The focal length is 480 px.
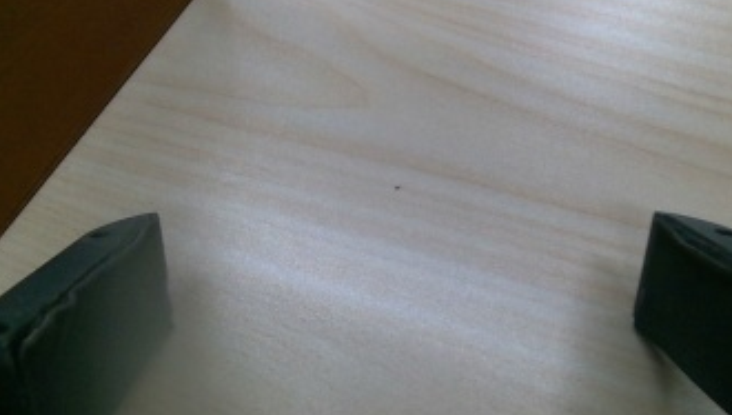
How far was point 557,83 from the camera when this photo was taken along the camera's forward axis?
139 millimetres

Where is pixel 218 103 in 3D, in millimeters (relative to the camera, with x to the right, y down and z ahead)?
(-42, -30, 137)

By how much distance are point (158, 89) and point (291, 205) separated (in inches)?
2.23

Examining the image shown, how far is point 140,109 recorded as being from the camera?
0.448ft

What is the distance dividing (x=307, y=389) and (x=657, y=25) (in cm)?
14.8

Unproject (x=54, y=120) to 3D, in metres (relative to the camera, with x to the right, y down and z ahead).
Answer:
(-0.083, -0.023, 0.126)

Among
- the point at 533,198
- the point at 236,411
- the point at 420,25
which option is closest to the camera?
the point at 236,411

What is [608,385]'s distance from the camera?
0.333 feet

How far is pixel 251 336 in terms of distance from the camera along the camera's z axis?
10.6cm

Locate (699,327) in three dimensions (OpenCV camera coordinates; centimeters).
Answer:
(5.3, 1.9, 7.7)

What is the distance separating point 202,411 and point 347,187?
60 millimetres

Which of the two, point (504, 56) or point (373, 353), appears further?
point (504, 56)

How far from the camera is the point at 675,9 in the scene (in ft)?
0.500

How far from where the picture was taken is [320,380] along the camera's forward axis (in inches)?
4.01

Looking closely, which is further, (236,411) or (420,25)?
(420,25)

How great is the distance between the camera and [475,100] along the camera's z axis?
0.136 metres

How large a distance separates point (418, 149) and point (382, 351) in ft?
0.175

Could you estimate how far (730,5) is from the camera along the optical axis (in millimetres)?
153

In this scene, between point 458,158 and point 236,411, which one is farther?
point 458,158

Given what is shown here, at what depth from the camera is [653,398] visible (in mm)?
102

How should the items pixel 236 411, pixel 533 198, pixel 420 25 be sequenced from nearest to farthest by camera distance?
pixel 236 411, pixel 533 198, pixel 420 25

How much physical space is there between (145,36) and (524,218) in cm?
12.3
